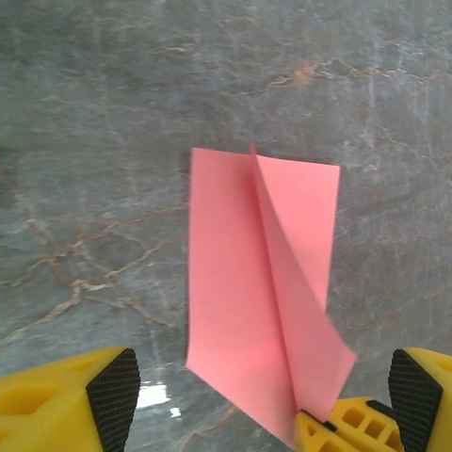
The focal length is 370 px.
How far away from the viewer does the paper at column 266, row 346 sit? Tell me briefly.
Around 0.205 meters.
